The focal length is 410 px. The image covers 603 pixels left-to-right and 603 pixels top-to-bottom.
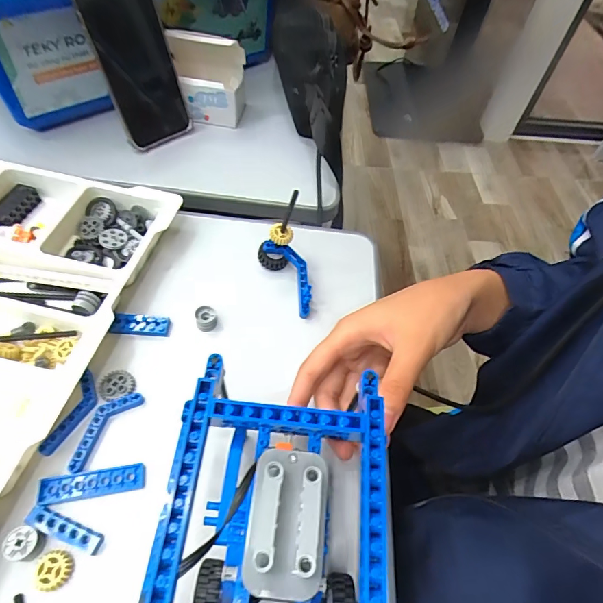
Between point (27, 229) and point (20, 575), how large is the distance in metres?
0.278

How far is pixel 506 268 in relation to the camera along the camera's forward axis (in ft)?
1.073

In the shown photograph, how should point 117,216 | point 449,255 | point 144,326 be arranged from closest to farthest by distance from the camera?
point 144,326 → point 117,216 → point 449,255

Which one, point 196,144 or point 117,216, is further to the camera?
point 196,144

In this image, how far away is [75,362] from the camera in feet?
0.998

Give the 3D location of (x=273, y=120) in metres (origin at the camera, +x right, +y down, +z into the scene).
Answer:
(-0.036, -0.228, 0.521)

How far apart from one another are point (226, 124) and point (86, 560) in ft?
1.514

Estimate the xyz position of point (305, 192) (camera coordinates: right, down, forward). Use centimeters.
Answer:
(0.6, -13.8, 52.6)

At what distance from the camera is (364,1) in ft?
1.896

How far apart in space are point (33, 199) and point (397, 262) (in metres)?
0.980

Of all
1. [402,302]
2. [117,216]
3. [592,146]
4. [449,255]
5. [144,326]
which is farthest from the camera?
[592,146]

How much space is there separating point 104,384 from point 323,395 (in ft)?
0.533

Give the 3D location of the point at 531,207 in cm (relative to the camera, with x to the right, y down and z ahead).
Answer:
(82.2, -33.4, 147.9)

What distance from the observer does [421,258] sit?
1.239m

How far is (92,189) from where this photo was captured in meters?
0.387

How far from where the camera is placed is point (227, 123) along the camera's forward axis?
20.23 inches

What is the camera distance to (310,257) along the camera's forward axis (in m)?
0.403

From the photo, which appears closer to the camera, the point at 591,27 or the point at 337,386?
the point at 337,386

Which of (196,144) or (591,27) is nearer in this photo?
(196,144)

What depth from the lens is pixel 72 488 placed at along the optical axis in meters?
0.267

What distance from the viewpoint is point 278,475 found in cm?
17.2

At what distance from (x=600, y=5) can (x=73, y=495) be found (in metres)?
1.859

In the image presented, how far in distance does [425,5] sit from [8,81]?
1.620m
